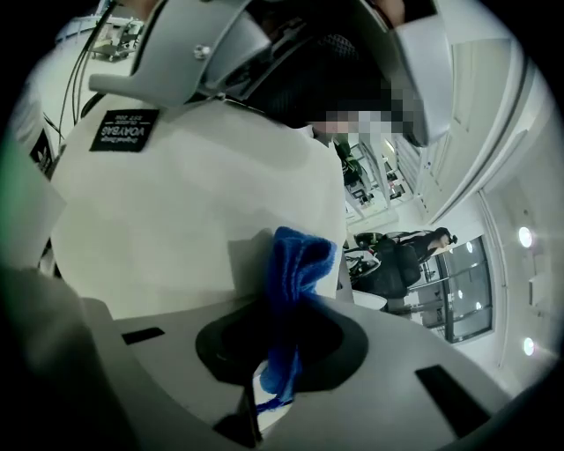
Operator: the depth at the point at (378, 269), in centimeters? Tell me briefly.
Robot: Along the camera's viewing axis, the point at (378, 269) is 95.5 centimeters out.
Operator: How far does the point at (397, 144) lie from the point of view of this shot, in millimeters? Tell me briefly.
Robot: The point at (397, 144) appears at a camera distance of 1193 millimeters.
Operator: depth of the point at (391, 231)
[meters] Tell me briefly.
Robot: Looking through the camera, the point at (391, 231) is about 4.081 meters away.
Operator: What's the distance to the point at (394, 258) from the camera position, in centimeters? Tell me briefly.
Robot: The depth of the point at (394, 258) is 92.6 centimeters.
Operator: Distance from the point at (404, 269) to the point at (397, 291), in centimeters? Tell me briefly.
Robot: Straight-line distance, the point at (397, 291) to the point at (404, 269): 19.2 centimeters.
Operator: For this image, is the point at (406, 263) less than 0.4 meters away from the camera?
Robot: no
